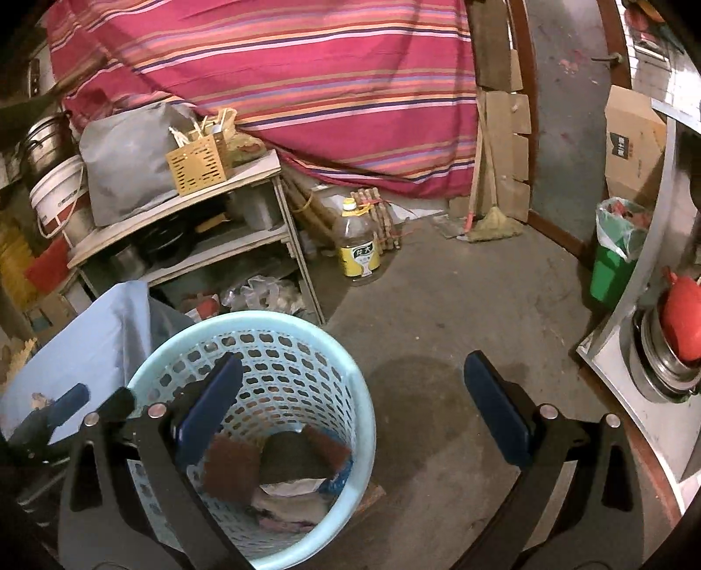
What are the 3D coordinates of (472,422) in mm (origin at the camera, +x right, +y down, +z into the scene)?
(329, 383, 600)

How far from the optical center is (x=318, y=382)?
0.286 m

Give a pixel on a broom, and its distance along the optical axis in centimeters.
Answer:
(491, 224), 120.1 centimeters

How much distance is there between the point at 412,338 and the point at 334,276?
459 millimetres

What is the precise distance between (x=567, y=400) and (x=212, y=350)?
888mm

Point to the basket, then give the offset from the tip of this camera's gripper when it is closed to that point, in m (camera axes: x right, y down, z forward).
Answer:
(346,377), offset (-0.003, 0.041, 0.077)

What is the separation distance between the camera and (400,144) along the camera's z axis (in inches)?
41.32

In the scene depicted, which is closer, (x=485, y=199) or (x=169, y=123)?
(x=169, y=123)

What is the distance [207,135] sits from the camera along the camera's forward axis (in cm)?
58.7

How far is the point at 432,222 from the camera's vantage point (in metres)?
1.420

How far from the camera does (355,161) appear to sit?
40.81 inches

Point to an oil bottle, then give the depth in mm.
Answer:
(357,246), 1000 mm

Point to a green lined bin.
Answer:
(614,259)

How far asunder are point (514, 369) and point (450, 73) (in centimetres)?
122.1

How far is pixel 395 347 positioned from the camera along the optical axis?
84.3 centimetres

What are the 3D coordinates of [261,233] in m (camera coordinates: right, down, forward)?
(-0.265, -0.137, 0.777)

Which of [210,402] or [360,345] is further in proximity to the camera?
[360,345]

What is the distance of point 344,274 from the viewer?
108.9 cm

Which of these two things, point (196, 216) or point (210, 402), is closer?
point (210, 402)

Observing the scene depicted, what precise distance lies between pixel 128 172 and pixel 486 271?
1.356m

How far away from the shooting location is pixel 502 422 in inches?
2.83
